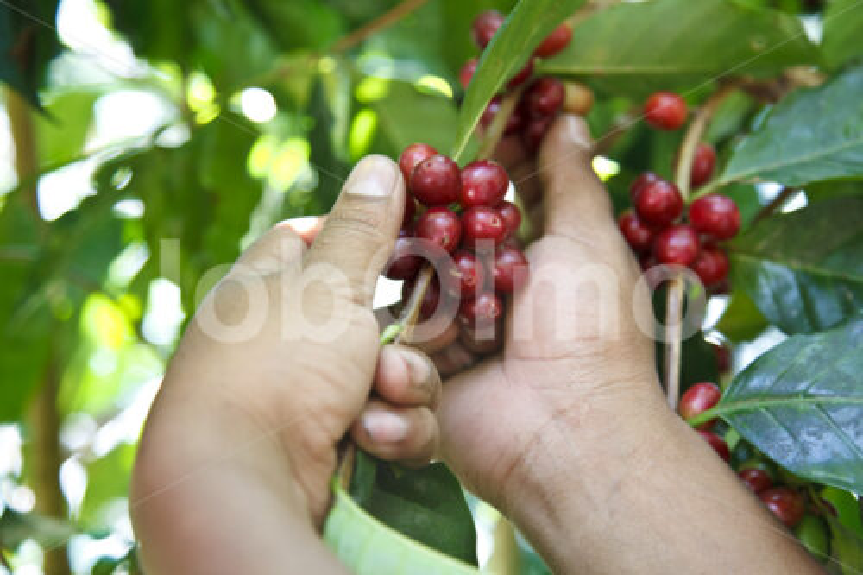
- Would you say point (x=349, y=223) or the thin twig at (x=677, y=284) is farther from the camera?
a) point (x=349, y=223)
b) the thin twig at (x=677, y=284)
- b
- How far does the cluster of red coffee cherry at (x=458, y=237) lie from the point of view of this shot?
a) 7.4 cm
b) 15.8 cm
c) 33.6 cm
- c
